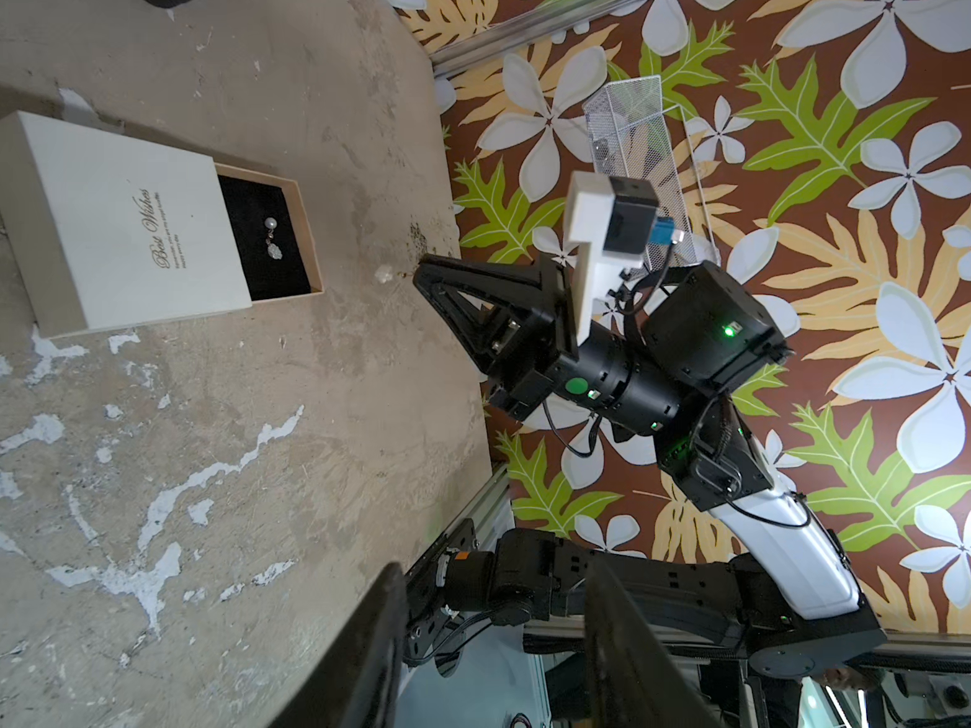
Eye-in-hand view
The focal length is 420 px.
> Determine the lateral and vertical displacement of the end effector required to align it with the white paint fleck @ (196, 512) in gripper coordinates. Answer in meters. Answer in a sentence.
To line the gripper up with the white paint fleck @ (196, 512) in its own frame, it should move 0.191 meters left and 0.116 meters down.
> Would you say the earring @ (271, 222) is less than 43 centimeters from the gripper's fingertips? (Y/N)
Y.
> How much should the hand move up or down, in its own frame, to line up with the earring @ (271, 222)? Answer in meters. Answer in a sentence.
The up/down move of the end effector in its own frame that lines it up with the earring @ (271, 222) is 0.025 meters up.
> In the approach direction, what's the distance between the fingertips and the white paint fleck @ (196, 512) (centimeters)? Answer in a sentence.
Along the gripper's pointing direction, the white paint fleck @ (196, 512) lies ahead of the fingertips by 12.9 centimeters.
